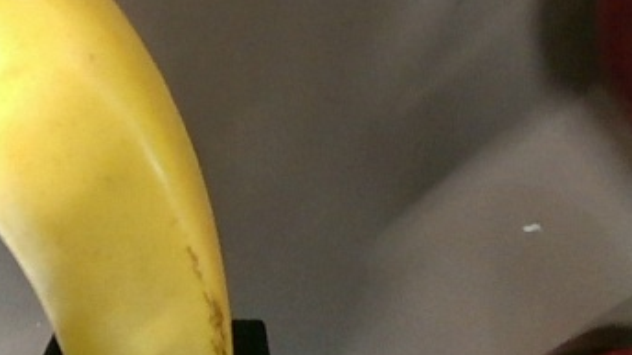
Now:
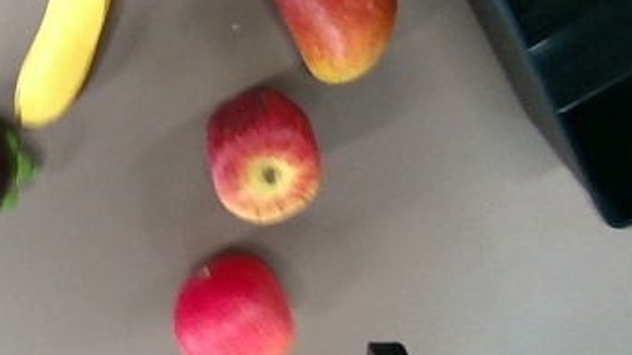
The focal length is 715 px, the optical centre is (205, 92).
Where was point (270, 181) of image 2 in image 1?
out of view
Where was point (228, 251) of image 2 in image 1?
out of view
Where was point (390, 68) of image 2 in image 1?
out of view
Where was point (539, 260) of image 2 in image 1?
out of view
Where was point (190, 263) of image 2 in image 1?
out of view
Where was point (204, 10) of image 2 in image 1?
[455, 212]
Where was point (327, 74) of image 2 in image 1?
out of view
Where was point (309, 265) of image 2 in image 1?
out of view
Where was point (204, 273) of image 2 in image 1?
out of view
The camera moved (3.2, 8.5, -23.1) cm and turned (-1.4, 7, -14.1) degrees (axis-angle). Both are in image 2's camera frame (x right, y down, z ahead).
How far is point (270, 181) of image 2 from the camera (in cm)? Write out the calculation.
Same point in image 1: out of view, so can't triangulate
Estimated depth ~ 39.3 cm
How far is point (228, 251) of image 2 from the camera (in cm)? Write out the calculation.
Same point in image 1: out of view, so can't triangulate
Estimated depth ~ 48.6 cm
